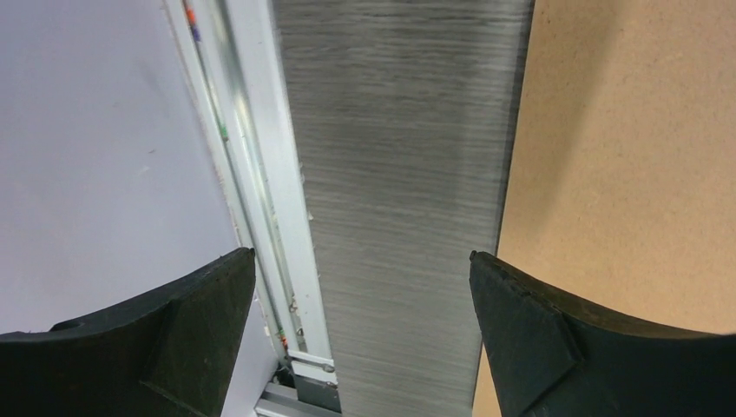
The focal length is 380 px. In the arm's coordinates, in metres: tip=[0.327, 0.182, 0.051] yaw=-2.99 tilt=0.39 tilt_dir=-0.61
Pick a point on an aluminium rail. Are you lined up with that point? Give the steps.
Aluminium rail: pixel (261, 174)
Where the gripper would land: (384, 207)
Gap right in the picture ≈ -0.075 m
Gap up in the picture ≈ -0.004 m
Picture right, in the arm's axes = (cos(yaw), sin(yaw)) = (cos(-2.99), sin(-2.99)) = (-0.989, -0.151)
Picture up, in the arm's axes = (-sin(yaw), cos(yaw)) = (0.151, -0.989)
Move = gap right × picture right + gap up × picture up = -0.075 × (-0.989, -0.151) + (-0.004) × (0.151, -0.989) = (0.074, 0.015) m
Target = tip + move = (0.327, 0.182) + (0.074, 0.015) = (0.401, 0.197) m
Length of the move = √(0.074² + 0.015²) = 0.076 m
Lined up (within 0.02 m)? 0.076 ≥ 0.02, so no
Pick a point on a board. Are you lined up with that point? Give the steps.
Board: pixel (643, 156)
Where the gripper would land: (384, 207)
Gap right in the picture ≈ 0.094 m
Gap up in the picture ≈ 0.040 m
Picture right, in the arm's axes = (cos(yaw), sin(yaw)) = (cos(-2.99), sin(-2.99)) = (-0.989, -0.151)
Picture up, in the arm's axes = (-sin(yaw), cos(yaw)) = (0.151, -0.989)
Move = gap right × picture right + gap up × picture up = 0.094 × (-0.989, -0.151) + 0.040 × (0.151, -0.989) = (-0.087, -0.054) m
Target = tip + move = (0.327, 0.182) + (-0.087, -0.054) = (0.240, 0.128) m
Length of the move = √((-0.087)² + (-0.054)²) = 0.102 m
Lined up (within 0.02 m)? 0.102 ≥ 0.02, so no
